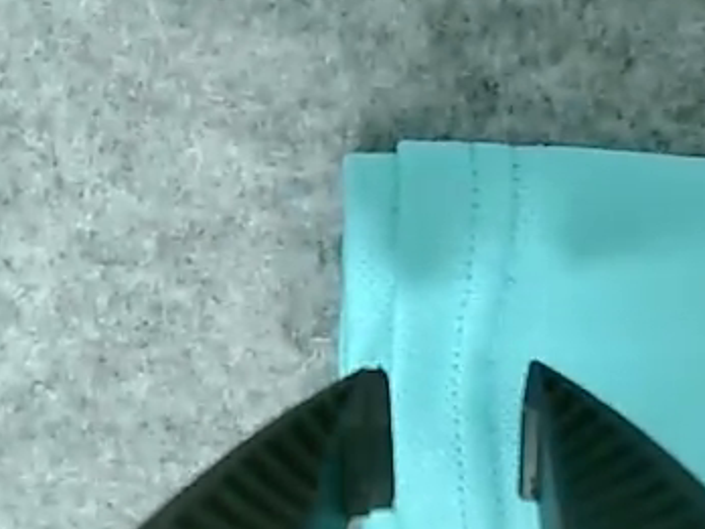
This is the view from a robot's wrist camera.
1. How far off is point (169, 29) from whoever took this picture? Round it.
6 inches
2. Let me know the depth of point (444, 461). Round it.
6 inches
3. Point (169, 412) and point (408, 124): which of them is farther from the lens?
Point (169, 412)
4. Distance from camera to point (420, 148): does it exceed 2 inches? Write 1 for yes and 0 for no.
1
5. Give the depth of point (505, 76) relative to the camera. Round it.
6 inches
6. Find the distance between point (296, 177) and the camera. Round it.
6 inches
